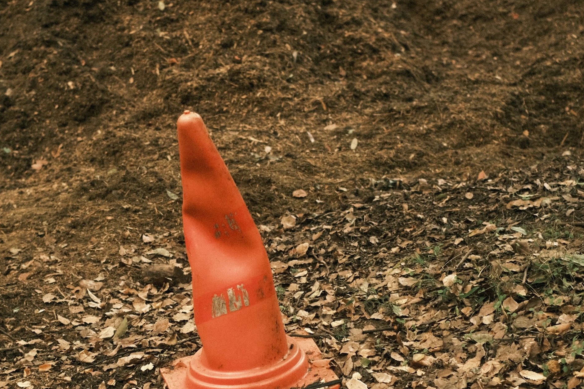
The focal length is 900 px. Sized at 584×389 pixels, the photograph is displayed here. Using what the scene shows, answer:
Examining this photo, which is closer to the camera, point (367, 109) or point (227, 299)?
point (227, 299)

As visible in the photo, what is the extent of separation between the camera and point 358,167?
6186 mm

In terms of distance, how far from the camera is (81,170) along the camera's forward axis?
655 centimetres

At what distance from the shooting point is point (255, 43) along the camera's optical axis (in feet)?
25.2

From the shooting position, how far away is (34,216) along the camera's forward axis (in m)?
5.92

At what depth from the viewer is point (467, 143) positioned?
259 inches

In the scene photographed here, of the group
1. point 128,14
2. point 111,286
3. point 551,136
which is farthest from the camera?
point 128,14

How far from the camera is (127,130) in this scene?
6.90 meters

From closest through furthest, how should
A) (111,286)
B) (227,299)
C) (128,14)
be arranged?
(227,299) < (111,286) < (128,14)

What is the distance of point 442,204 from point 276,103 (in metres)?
2.35

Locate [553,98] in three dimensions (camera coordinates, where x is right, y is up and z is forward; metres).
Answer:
(1.98, 0.72, 7.13)

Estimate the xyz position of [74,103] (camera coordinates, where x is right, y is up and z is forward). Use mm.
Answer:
(-1750, 731, 7244)

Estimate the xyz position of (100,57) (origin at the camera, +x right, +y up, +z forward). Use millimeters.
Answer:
(-1646, 1173, 7770)

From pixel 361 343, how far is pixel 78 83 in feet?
14.1

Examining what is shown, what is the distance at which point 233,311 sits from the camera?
347 centimetres

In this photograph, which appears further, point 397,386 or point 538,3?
point 538,3

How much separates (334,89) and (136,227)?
7.94ft

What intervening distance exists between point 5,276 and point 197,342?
5.02 ft

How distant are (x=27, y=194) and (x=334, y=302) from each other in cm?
295

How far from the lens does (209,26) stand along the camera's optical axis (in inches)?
309

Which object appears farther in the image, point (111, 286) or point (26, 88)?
point (26, 88)

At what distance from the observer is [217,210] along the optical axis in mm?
3469

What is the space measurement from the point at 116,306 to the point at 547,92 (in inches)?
158
